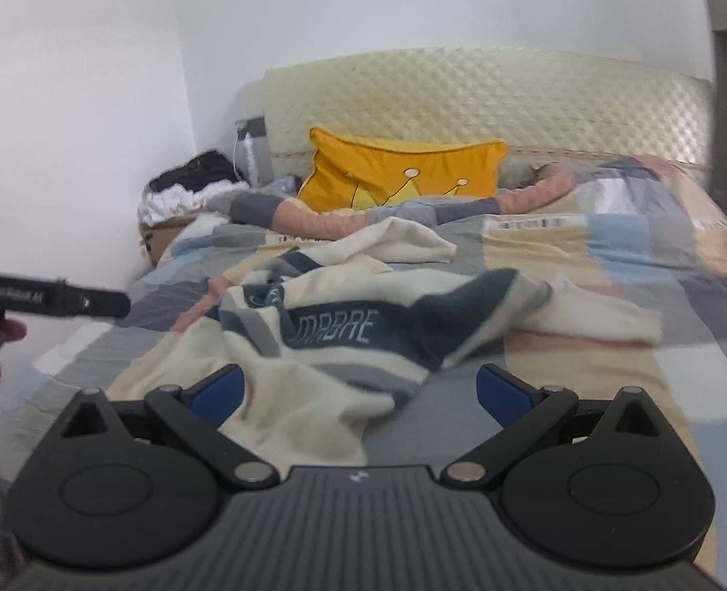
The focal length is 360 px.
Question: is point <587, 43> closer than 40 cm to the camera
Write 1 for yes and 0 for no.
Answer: 0

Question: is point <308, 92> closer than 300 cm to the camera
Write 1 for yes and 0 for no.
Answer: 1

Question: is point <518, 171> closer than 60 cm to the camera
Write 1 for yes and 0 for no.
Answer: 0

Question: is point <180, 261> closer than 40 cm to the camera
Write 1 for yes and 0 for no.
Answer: 0

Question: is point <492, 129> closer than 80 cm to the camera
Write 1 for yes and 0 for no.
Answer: 0

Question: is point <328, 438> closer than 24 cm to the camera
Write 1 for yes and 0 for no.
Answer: 0

